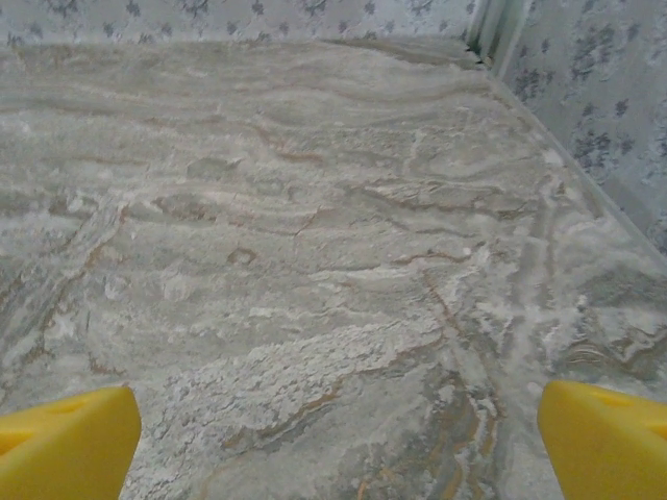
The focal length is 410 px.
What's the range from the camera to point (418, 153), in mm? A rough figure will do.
approximately 288 mm

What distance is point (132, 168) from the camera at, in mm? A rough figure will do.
approximately 256 mm

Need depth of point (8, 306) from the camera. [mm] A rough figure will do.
approximately 187 mm

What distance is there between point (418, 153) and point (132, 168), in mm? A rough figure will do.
approximately 190 mm

